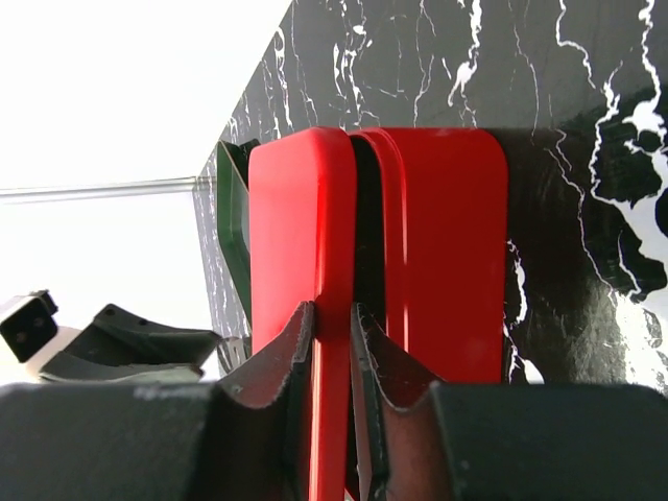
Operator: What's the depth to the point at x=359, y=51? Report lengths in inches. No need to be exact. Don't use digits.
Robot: ten inches
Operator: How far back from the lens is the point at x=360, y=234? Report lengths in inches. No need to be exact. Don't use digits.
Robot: six inches
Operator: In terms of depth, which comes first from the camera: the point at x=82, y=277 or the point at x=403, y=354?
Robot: the point at x=403, y=354
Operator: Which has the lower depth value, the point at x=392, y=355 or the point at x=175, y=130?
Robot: the point at x=392, y=355
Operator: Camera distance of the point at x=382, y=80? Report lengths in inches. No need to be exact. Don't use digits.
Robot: nine inches
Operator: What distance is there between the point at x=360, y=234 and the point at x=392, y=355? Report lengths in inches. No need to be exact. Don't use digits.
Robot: three inches
